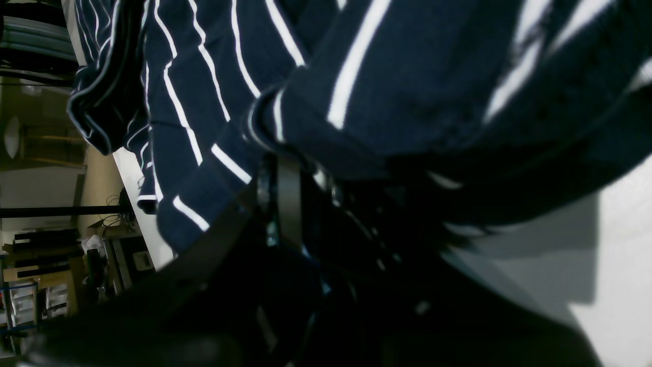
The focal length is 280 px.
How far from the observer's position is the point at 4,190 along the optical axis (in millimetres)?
2742
